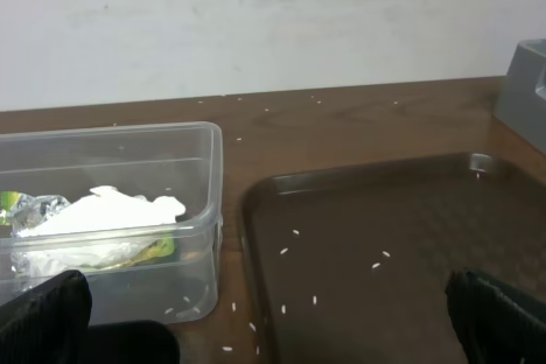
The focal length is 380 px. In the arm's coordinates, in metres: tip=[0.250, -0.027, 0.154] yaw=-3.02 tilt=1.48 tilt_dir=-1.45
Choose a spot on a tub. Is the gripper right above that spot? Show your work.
Tub: at (58, 146)
Going straight down, the gripper lands: below the image
Gap right in the image ≈ -0.178 m
Gap up in the image ≈ 0.209 m
Image right, in the arm's axes = (cos(yaw), sin(yaw)) = (cos(-3.02), sin(-3.02)) = (-0.993, -0.121)
Image up, in the arm's axes = (-sin(yaw), cos(yaw)) = (0.121, -0.993)
Move = gap right × image right + gap up × image up = -0.178 × (-0.993, -0.121) + 0.209 × (0.121, -0.993) = (0.202, -0.186) m
Target = tip + move = (0.250, -0.027) + (0.202, -0.186) = (0.452, -0.213) m
Length of the move = √(0.202² + (-0.186)²) = 0.275 m
Lined up (within 0.02 m)? 0.275 ≥ 0.02, so no
